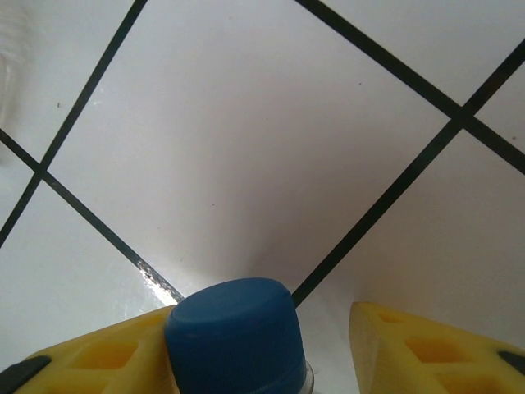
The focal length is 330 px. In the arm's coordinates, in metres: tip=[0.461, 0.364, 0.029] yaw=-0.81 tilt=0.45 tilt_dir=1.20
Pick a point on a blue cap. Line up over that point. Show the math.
Blue cap: pixel (234, 342)
Spot straight below the gripper: (269, 320)
Offset right in the picture ≈ -0.003 m
Offset up in the picture ≈ 0.006 m (measured parallel to the ground, though from here the point appears below the landing spot)
Picture right, in the arm's axes = (cos(yaw), sin(yaw)) = (cos(-0.81), sin(-0.81)) = (0.689, -0.724)
Picture up, in the arm's axes = (-sin(yaw), cos(yaw)) = (0.724, 0.689)
Move = offset right · picture right + offset up · picture up = -0.003 · (0.689, -0.724) + 0.006 · (0.724, 0.689) = (0.002, 0.006) m
Target = tip + move = (0.461, 0.364) + (0.002, 0.006) = (0.463, 0.370) m
Length of the move = √(0.002² + 0.006²) = 0.006 m
Lined up before the move (within 0.02 m)? 0.006 < 0.02, so yes
